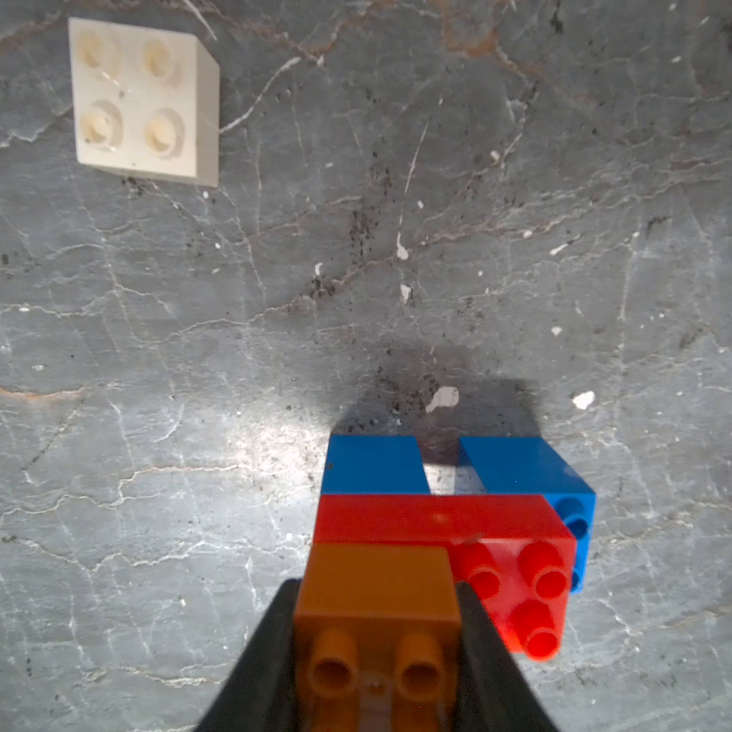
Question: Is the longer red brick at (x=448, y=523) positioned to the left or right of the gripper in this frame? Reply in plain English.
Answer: To line up with the longer red brick at (x=448, y=523), the gripper must shift right.

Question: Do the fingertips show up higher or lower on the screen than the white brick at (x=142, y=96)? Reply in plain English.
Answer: The fingertips are lower in the image.

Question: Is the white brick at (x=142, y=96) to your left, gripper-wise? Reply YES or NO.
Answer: YES

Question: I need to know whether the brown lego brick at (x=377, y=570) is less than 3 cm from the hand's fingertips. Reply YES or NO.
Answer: YES

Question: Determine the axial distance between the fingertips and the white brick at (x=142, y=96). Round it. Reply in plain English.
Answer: Looking down the gripper's axis, the fingertips are behind the white brick at (x=142, y=96) by 6 cm.

